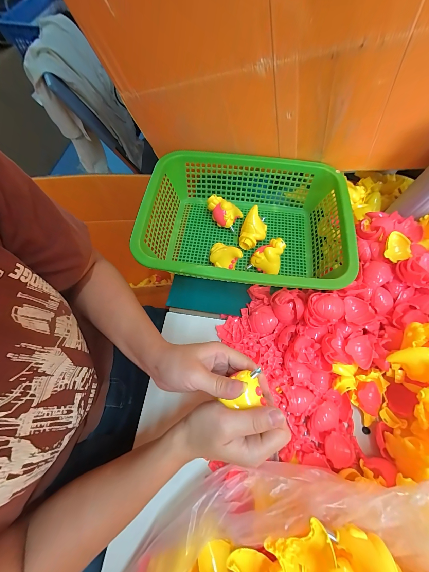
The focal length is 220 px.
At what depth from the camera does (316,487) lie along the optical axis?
238 mm

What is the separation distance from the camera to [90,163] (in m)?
0.835

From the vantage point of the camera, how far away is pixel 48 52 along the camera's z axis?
1.970ft

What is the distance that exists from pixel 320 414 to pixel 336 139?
439 mm

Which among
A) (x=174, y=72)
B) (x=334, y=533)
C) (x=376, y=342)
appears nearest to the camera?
(x=334, y=533)

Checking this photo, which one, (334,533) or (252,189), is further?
(252,189)

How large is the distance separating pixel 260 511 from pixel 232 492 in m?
0.039

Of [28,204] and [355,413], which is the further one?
[355,413]

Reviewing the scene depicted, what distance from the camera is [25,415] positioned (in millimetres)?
213

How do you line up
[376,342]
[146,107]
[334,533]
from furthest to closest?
1. [146,107]
2. [376,342]
3. [334,533]

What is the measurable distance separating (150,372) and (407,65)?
48.4cm

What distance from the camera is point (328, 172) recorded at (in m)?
0.416

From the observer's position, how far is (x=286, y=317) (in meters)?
0.344

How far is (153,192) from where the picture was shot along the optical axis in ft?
1.321

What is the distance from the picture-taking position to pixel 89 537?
21.4 cm

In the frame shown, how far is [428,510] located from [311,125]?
19.92 inches

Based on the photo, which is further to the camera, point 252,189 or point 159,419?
point 252,189

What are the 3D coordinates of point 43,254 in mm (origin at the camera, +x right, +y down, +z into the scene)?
(-172, -30, 227)

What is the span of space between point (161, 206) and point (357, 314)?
381 mm

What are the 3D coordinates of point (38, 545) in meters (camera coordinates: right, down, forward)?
(-0.172, 0.254, 0.210)

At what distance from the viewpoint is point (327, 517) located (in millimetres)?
213

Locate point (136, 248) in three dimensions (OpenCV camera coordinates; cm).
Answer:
(-11.6, -5.5, 33.6)

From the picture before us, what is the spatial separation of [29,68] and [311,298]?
0.882m
